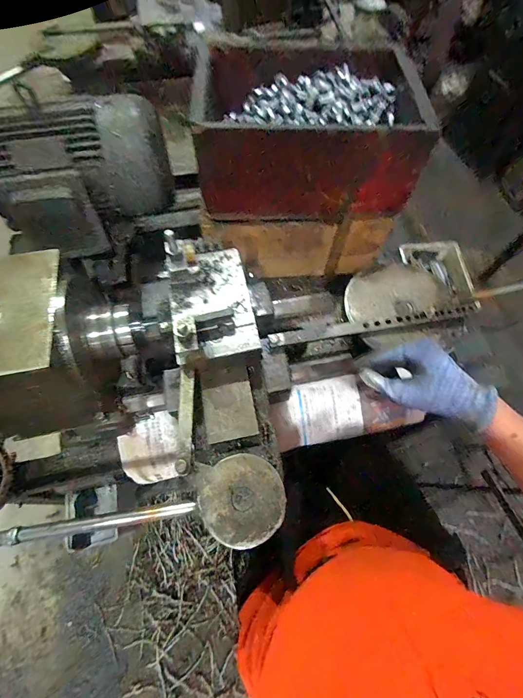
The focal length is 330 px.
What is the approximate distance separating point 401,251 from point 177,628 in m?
1.252

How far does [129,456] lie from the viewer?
0.560 meters

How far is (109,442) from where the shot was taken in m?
0.573

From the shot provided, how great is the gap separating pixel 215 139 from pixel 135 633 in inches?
53.15

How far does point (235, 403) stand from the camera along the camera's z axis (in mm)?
447

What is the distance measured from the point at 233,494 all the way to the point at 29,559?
4.002ft

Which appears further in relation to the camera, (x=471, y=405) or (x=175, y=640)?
(x=175, y=640)

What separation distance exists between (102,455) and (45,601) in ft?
3.252

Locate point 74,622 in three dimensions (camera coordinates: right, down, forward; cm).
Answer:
(-58.1, 84.9, 102.0)

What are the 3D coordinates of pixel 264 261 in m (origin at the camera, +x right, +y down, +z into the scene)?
(0.006, -0.178, 0.673)

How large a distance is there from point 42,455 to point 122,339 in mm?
327

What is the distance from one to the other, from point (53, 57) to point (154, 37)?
0.969 ft

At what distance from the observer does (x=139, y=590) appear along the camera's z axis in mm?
1069

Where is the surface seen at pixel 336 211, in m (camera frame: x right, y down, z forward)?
(0.130, -0.239, 0.571)

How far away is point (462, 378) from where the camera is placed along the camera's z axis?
332 mm

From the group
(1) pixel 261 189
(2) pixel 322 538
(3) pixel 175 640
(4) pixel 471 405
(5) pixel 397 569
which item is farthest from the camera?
(3) pixel 175 640

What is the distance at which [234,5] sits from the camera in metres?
0.925

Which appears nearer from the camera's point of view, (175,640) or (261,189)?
(261,189)

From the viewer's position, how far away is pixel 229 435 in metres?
0.426

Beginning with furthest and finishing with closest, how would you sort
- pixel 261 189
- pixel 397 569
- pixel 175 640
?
1. pixel 175 640
2. pixel 261 189
3. pixel 397 569

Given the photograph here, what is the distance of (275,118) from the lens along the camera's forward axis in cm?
55.7

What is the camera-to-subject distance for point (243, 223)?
58.5 cm

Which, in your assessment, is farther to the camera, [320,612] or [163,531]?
[163,531]
